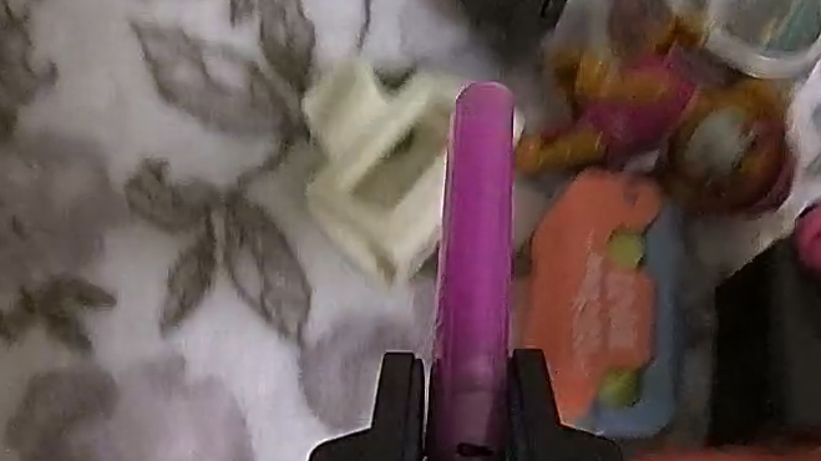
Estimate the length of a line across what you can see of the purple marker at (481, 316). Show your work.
Physical size ≈ 1.1 cm
Edges: (436, 315), (511, 318)
Size in pixels = sqrt((511 - 436)^2 + (318 - 315)^2) = 75 px
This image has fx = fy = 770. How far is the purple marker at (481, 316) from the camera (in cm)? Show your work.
Distance = focal length * physical size / size in pixels = 770 * 1.1 / 75 = 11.3 cm
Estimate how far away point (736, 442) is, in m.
0.183
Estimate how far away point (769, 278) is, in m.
0.185
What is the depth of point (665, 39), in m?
0.210
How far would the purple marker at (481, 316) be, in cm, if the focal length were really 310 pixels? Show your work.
Distance = focal length * physical size / size in pixels = 310 * 1.1 / 75 = 4.5 cm
